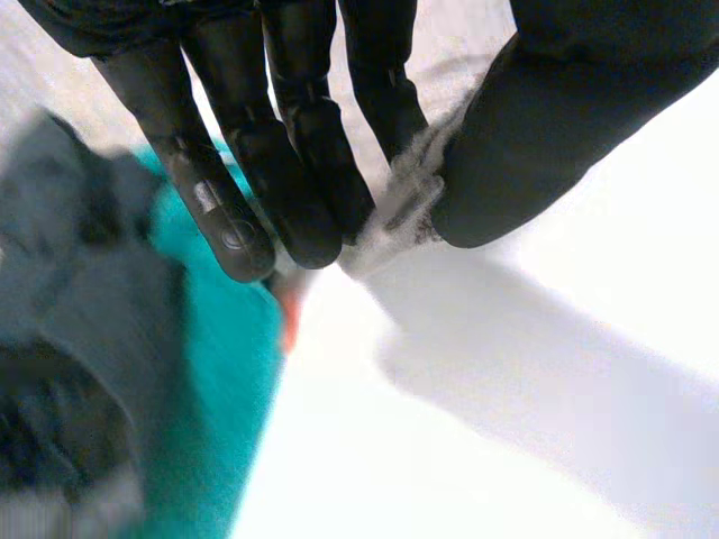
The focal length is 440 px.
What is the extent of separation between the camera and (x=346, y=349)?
0.887ft

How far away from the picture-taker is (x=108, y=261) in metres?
0.27

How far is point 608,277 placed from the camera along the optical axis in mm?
231

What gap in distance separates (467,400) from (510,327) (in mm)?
46

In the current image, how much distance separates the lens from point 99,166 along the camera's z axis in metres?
0.32

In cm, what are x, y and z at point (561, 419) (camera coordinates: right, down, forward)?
(9.9, 7.2, 21.7)

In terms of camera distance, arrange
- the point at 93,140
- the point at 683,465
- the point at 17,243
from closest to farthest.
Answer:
the point at 683,465 → the point at 17,243 → the point at 93,140

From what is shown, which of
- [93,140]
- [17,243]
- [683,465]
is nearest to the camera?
[683,465]

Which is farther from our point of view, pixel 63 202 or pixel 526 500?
pixel 63 202

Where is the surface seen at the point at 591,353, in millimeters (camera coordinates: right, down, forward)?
(117, 40, 222)

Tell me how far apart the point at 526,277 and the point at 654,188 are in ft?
0.28

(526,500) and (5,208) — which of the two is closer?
(526,500)

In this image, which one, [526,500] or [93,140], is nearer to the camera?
[526,500]

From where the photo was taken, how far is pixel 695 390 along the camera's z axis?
0.20m

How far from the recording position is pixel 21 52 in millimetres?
548

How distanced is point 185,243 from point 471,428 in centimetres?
21.8

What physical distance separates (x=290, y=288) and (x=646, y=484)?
0.22 metres

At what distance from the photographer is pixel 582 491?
20.3cm

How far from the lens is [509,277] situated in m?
0.25

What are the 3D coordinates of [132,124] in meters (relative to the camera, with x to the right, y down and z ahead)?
(-0.335, -0.219, 0.641)

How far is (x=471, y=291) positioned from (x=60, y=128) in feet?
1.02

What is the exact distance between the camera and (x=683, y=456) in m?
0.20

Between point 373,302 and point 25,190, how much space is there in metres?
0.24
